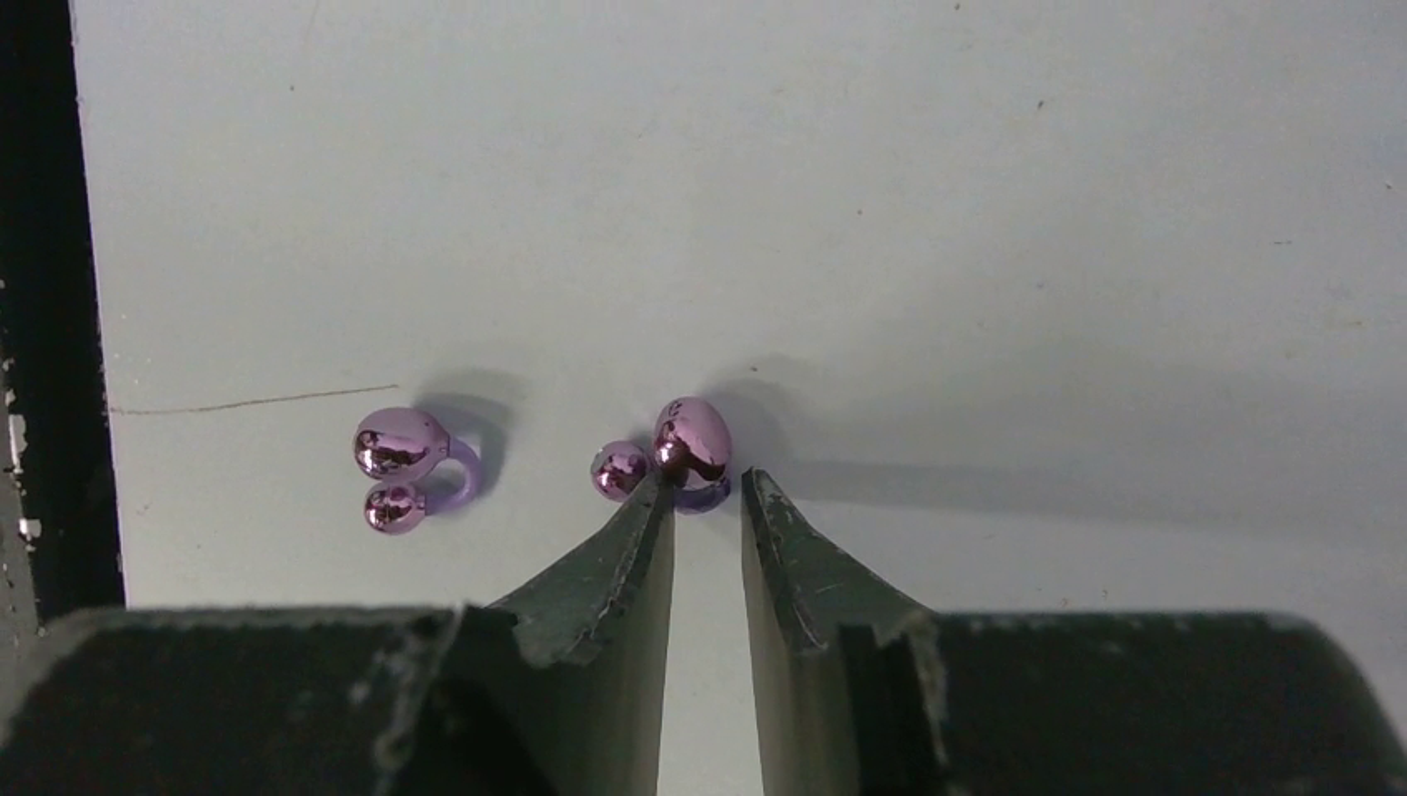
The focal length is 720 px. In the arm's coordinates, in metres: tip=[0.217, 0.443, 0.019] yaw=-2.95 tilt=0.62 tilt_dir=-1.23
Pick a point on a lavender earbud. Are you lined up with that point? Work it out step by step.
Lavender earbud: pixel (623, 463)
Going straight down, the gripper lands at: (706, 483)
Error right in the picture ≈ -0.017 m
Error up in the picture ≈ 0.004 m
Picture right, in the arm's axes = (cos(yaw), sin(yaw)) = (cos(-2.95), sin(-2.95)) = (-0.982, -0.190)
Picture up, in the arm's axes = (-sin(yaw), cos(yaw)) = (0.190, -0.982)
Move = error right · picture right + error up · picture up = -0.017 · (-0.982, -0.190) + 0.004 · (0.190, -0.982) = (0.017, -0.001) m
Target = tip + move = (0.217, 0.443) + (0.017, -0.001) = (0.234, 0.442) m
Distance to move = √(0.017² + (-0.001)²) = 0.017 m
Lined up (within 0.02 m)? 0.017 < 0.02, so yes
